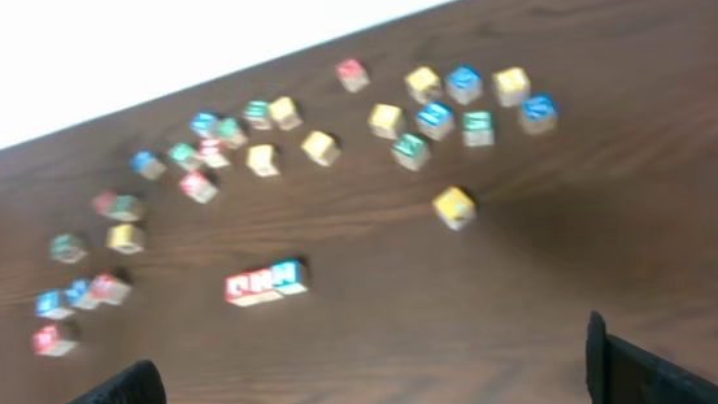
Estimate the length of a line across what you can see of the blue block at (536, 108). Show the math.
Real span ≈ 3.4 cm
Edge pixels: (523, 113), (553, 103)
Span in pixels = √((553 - 523)² + (113 - 103)²) = 32 px
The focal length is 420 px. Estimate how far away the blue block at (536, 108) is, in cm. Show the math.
Depth = focal length · real span / span in pixels = 420 · 3.4 / 32 = 44.6 cm
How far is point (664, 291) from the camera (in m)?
0.400
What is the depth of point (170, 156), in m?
0.676
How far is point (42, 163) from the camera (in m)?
0.771
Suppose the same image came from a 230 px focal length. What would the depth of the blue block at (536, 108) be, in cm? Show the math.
Depth = focal length · real span / span in pixels = 230 · 3.4 / 32 = 24.4 cm
